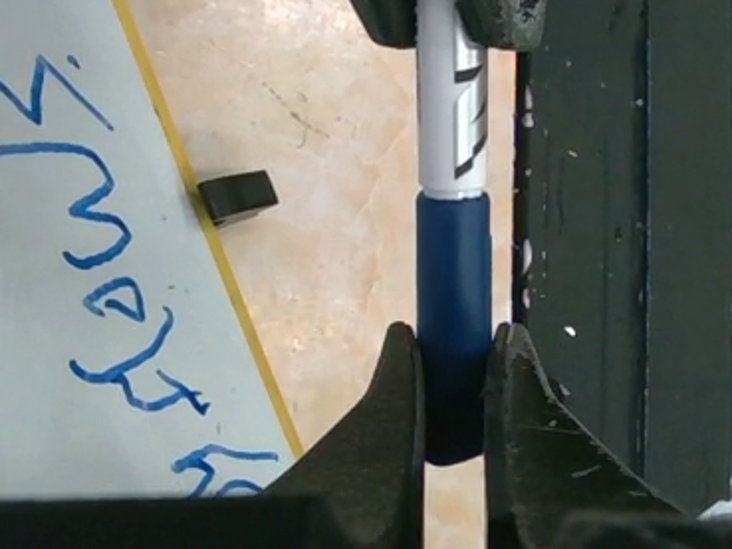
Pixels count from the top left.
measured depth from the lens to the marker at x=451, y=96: 115 mm
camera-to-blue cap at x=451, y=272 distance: 124 mm
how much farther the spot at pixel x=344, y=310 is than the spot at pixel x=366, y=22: 222 mm
